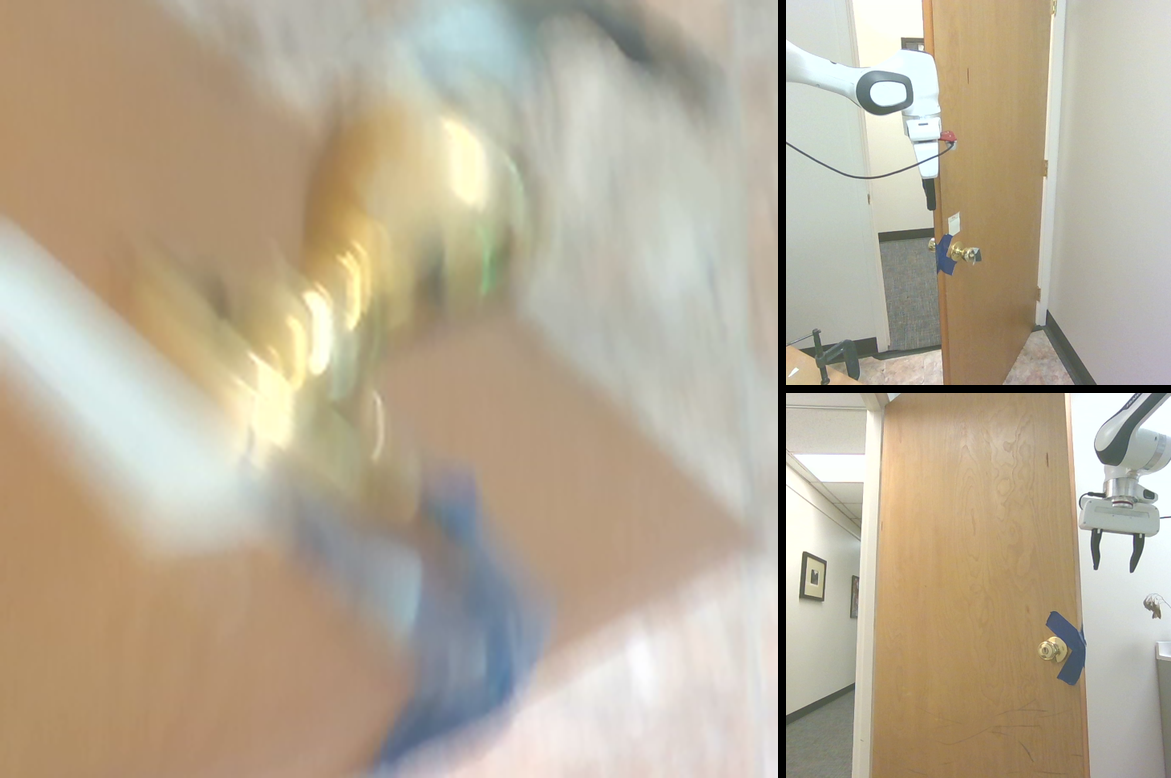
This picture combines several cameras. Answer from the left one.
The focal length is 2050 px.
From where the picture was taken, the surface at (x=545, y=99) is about 1.3 m away.
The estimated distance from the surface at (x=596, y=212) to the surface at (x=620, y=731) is 0.3 m.
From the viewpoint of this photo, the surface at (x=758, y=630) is 1.2 m away.
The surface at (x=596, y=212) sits 1.2 m from the camera.
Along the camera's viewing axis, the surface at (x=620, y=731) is 1.2 m out.
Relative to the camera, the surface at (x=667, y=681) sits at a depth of 1.2 m.
